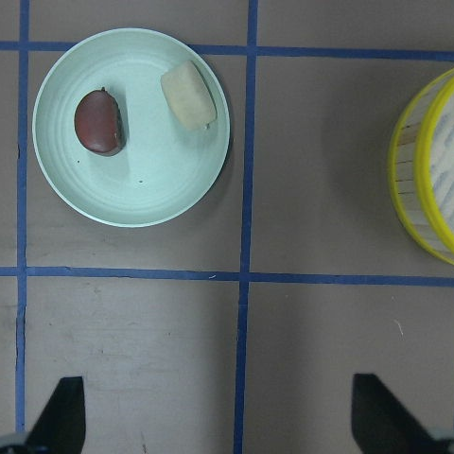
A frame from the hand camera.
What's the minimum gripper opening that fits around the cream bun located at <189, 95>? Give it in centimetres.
4.2

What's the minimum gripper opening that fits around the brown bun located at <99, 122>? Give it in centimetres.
4.7

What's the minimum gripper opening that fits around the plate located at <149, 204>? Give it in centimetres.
20.0

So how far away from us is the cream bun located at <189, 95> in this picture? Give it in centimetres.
42.6

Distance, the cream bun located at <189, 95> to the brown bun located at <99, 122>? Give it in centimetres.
9.1

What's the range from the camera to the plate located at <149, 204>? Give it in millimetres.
466

